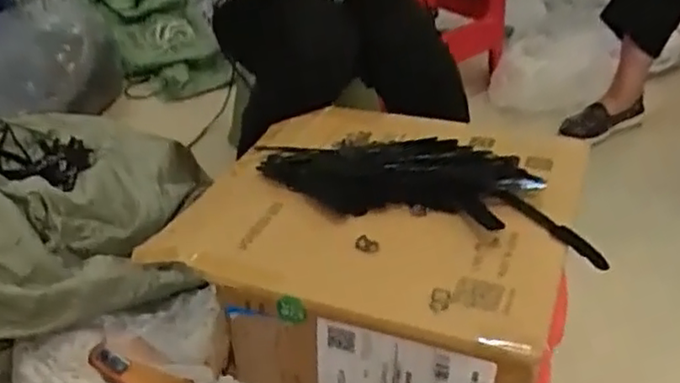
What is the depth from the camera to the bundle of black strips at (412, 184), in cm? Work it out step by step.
Edge pixels: (258, 171), (587, 241)
Real size parallel to the image plane: about 34.8 cm
Size in the image = sqrt((587 - 258)^2 + (241 - 171)^2) = 336 px
Focal length: about 660 px
Distance = focal length * real size / size in the image = 660 * 34.8 / 336 = 68.4 cm
